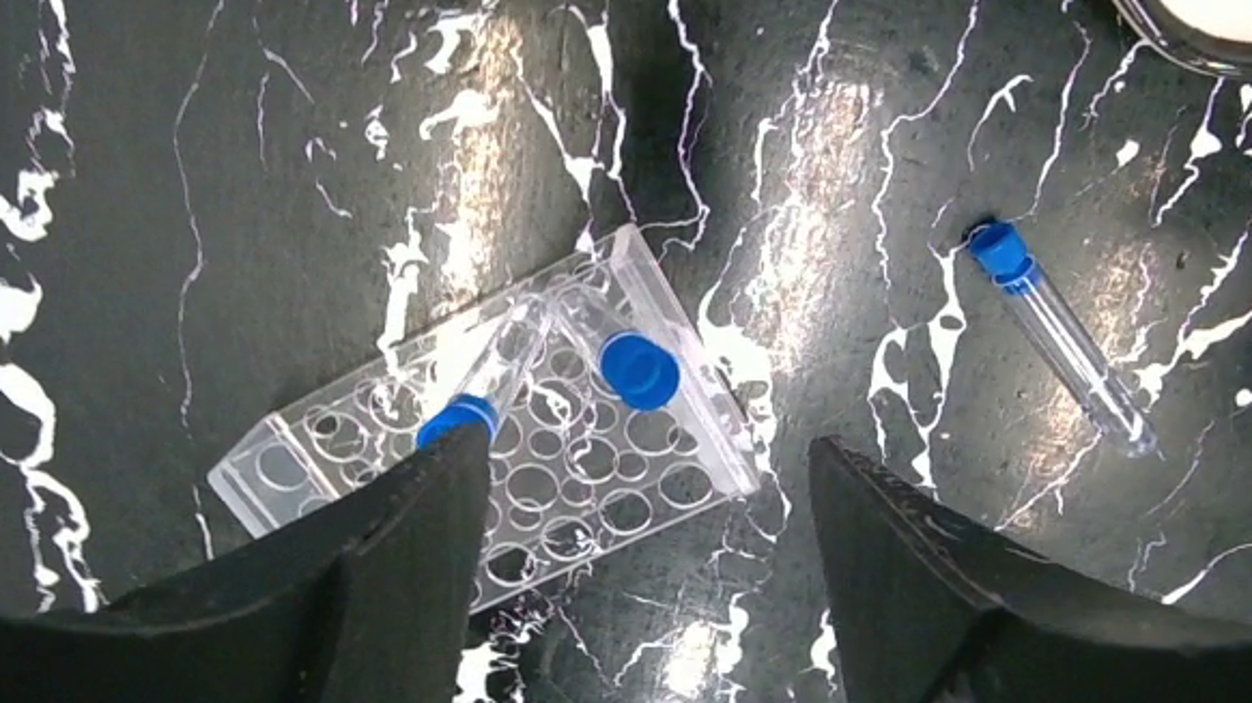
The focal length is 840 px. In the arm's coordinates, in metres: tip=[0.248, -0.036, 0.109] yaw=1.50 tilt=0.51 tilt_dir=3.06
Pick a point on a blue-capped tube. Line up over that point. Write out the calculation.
Blue-capped tube: pixel (1055, 330)
Spot straight below the gripper: (653, 405)
Error right in the image ≈ 0.116 m
Error up in the image ≈ -0.012 m (measured in the arm's xy plane; from this camera angle, the point appears above the landing spot)
Image right, in the arm's axes = (cos(yaw), sin(yaw)) = (cos(1.50), sin(1.50)) = (0.071, 0.997)
Image up, in the arm's axes = (-sin(yaw), cos(yaw)) = (-0.997, 0.071)
Move = error right × image right + error up × image up = 0.116 × (0.071, 0.997) + (-0.012) × (-0.997, 0.071) = (0.020, 0.115) m
New position = tip + move = (0.248, -0.036) + (0.020, 0.115) = (0.268, 0.079) m
Distance to move = √(0.020² + 0.115²) = 0.117 m
Already lined up (within 0.02 m)? 0.117 ≥ 0.02, so no
